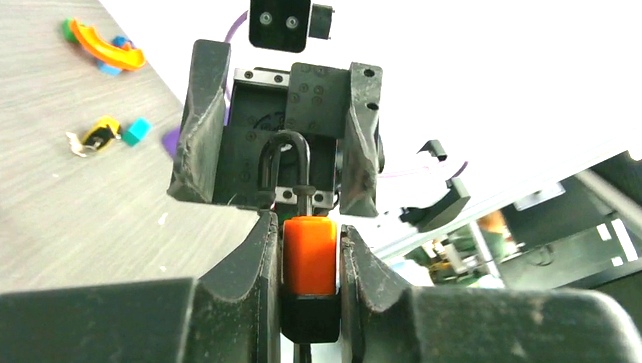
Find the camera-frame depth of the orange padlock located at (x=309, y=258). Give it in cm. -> 12.2
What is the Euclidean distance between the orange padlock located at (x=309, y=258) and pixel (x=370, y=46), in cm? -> 71.1
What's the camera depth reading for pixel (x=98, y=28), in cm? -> 69.1
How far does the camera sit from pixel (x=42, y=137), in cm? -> 48.5
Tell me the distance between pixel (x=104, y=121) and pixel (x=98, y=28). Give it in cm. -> 28.5
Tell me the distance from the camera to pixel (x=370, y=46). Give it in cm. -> 75.0
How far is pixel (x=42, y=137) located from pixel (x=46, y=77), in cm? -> 11.6
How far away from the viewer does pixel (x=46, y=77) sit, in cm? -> 53.6
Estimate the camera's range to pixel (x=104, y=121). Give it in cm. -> 53.3
